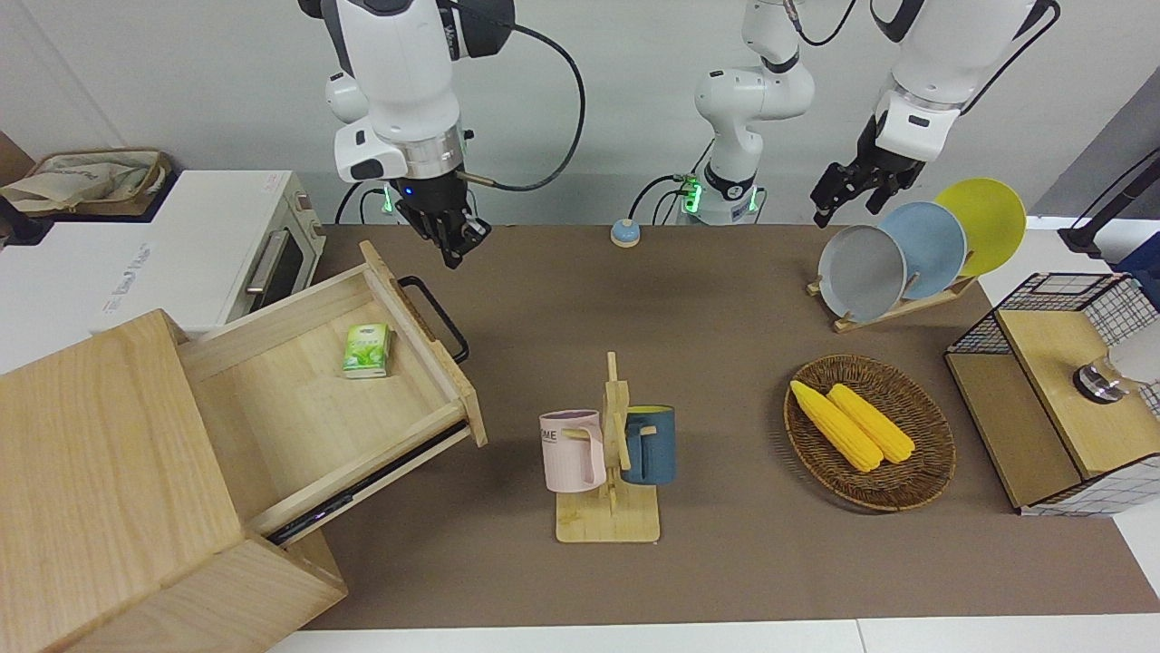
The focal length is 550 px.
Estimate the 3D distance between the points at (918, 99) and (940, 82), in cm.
2.4
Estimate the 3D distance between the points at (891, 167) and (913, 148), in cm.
8.1
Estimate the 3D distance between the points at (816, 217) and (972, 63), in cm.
25.3
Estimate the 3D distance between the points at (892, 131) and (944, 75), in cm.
6.8
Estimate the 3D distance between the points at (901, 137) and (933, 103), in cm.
4.9
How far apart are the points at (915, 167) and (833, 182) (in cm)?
13.0
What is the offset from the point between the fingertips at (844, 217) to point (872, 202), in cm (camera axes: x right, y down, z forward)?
4.2, -2.1, 0.2
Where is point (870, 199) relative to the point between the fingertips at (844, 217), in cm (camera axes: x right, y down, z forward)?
3.9, -2.6, 0.3
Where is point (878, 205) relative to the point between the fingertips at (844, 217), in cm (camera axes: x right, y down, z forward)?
4.5, -1.5, -0.8
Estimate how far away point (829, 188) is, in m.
0.717
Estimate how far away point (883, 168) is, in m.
0.683
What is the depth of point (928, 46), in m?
0.569
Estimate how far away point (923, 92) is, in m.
0.595
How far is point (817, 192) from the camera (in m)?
0.737
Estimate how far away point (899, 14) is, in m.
0.596
